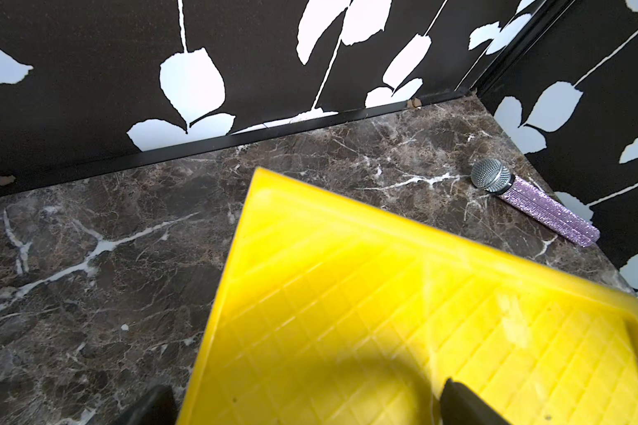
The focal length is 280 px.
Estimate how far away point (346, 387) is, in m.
0.089
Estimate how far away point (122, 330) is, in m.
0.268
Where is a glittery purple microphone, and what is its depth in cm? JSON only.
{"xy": [531, 203], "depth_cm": 47.4}
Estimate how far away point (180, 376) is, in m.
0.266
